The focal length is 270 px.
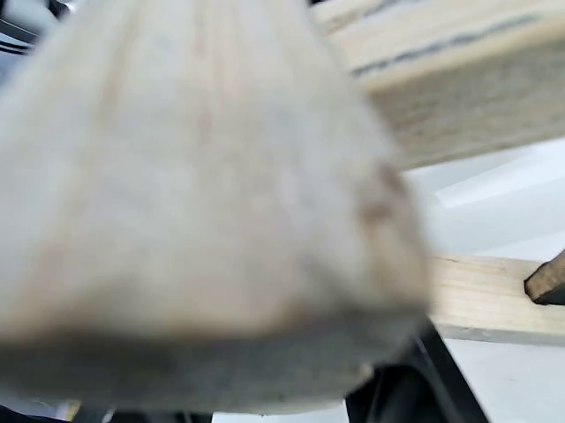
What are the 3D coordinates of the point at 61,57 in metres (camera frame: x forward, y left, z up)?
(0.064, 0.053, 0.042)

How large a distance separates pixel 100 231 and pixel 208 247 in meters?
0.021

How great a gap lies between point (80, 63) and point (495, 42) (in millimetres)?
90

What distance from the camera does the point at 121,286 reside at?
0.146 feet

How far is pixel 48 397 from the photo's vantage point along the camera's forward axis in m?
0.050

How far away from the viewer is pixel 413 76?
0.181ft

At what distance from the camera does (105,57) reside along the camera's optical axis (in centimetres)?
6.4

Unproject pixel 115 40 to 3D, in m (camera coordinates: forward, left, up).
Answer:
(0.065, 0.040, 0.046)

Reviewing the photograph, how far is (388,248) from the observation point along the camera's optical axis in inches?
2.15

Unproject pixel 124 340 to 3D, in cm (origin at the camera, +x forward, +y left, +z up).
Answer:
(4.5, 2.6, -1.9)

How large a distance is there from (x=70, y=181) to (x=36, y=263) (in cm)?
1.6

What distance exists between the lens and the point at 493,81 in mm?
55

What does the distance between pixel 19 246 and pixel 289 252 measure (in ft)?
0.171

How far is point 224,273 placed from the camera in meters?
0.047

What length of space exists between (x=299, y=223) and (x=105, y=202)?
0.038 metres

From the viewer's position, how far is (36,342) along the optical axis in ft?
0.141

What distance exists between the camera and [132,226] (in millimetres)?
50

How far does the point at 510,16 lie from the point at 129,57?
0.271ft
